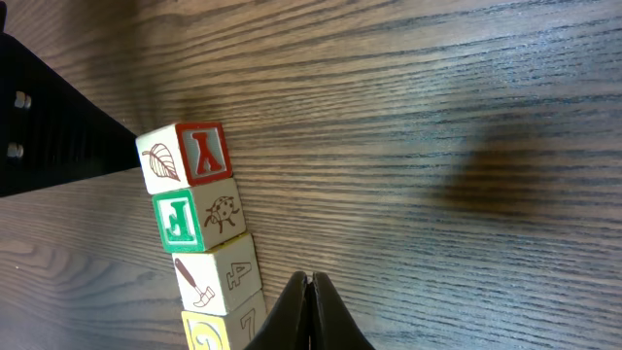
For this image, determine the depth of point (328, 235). Roughly 14.5 centimetres from the viewpoint.
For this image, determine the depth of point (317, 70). Roughly 13.4 centimetres from the viewpoint.
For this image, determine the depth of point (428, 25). Roughly 11.2 centimetres from the viewpoint.
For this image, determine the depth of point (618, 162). Roughly 9.3 centimetres from the viewpoint.
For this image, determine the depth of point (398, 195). Roughly 12.6 centimetres from the viewpoint.
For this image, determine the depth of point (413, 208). Roughly 12.4 centimetres from the viewpoint.
